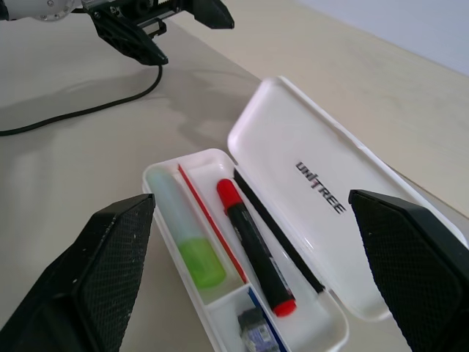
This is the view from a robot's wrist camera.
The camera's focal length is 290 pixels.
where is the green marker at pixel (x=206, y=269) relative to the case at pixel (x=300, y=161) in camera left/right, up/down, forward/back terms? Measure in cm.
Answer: 7.1 left, then 7.6 down, then 2.1 back
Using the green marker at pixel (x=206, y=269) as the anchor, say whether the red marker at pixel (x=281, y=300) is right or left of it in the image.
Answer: right
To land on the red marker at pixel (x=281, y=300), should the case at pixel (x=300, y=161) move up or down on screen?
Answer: down
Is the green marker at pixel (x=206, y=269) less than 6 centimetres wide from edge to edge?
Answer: Yes
